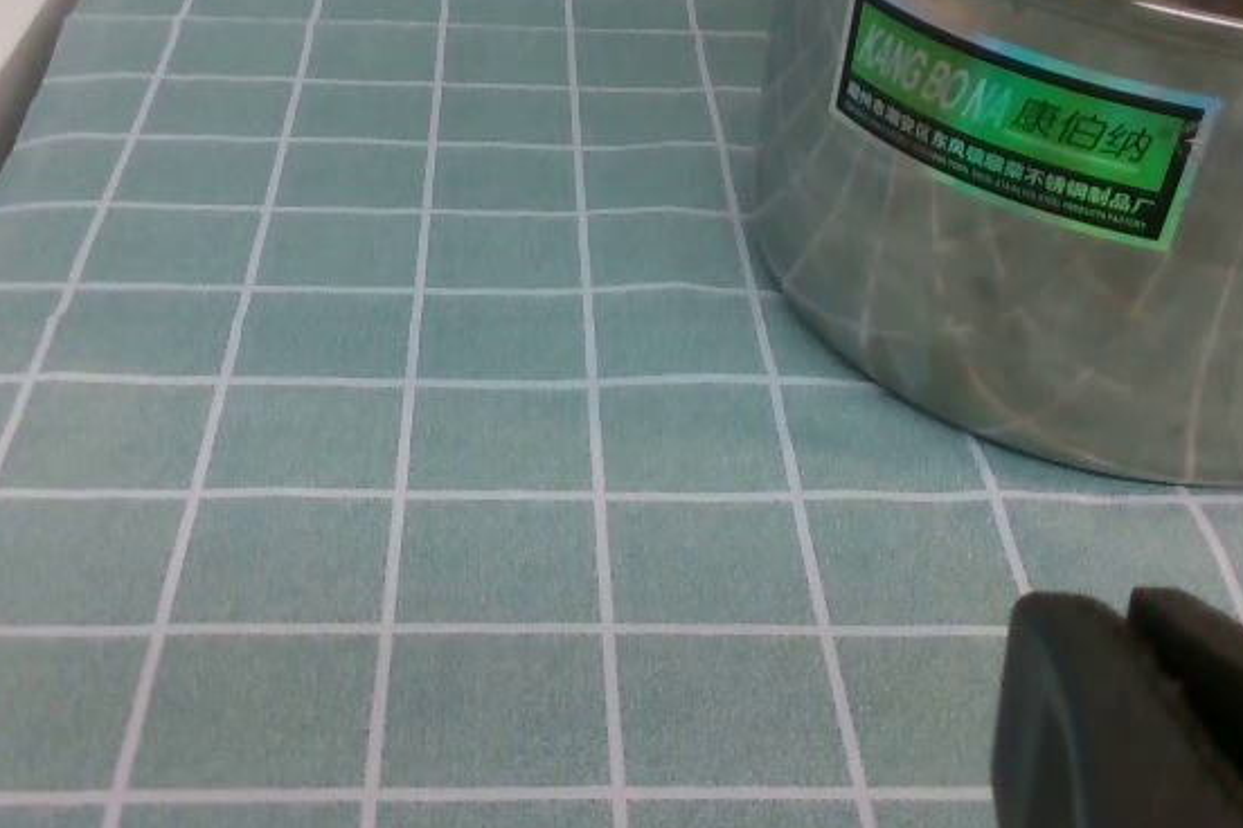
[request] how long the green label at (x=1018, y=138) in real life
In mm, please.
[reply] 84 mm
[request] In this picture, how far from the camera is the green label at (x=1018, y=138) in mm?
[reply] 304 mm
